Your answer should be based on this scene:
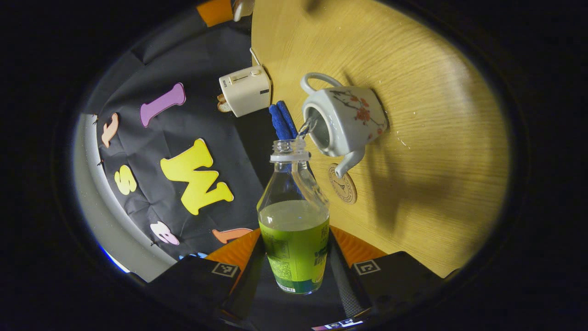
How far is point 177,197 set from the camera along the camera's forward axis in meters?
0.55

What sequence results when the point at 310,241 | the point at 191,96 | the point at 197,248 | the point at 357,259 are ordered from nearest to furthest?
the point at 357,259 → the point at 310,241 → the point at 191,96 → the point at 197,248

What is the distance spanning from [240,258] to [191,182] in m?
0.64

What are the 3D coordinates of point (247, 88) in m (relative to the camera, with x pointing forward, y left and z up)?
(0.353, 0.134, 0.264)

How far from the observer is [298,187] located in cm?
10.5

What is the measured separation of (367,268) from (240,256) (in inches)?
3.26

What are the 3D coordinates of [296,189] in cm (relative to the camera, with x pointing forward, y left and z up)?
(10.5, -0.2, -1.6)

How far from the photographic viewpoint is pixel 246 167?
58.9cm

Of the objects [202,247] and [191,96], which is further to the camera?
[202,247]

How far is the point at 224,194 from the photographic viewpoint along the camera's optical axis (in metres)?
0.60

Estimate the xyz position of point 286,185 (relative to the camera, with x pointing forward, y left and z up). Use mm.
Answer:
(106, 5, -14)

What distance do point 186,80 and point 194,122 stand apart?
272 mm

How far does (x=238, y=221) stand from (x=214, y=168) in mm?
316

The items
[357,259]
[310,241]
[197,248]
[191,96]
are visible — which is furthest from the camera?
[197,248]

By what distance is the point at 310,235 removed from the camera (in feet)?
0.31

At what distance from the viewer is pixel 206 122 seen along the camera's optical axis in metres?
0.51

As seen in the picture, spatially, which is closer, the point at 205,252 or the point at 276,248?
the point at 276,248

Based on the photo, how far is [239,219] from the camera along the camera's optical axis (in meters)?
0.64

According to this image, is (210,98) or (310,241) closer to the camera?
(310,241)

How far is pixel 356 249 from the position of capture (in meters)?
0.09

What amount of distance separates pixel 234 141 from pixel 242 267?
56.9 cm

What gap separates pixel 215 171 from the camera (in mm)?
565

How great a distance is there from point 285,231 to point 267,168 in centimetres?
52.8
